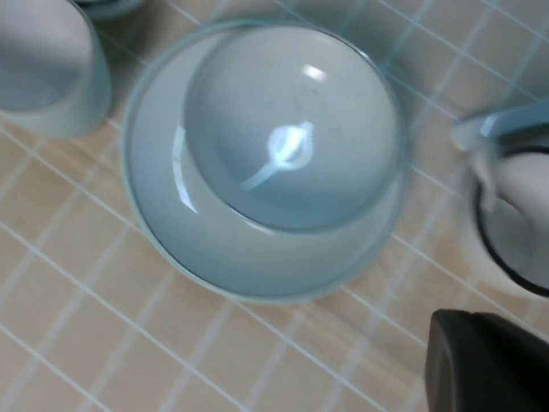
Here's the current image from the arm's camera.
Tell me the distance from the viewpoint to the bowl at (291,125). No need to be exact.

13 inches

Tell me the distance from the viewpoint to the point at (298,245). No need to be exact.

13 inches

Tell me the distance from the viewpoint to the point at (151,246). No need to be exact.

13 inches

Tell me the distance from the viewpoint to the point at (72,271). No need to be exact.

13 inches

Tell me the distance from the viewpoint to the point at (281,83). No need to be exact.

14 inches

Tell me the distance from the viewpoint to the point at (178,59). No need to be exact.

13 inches

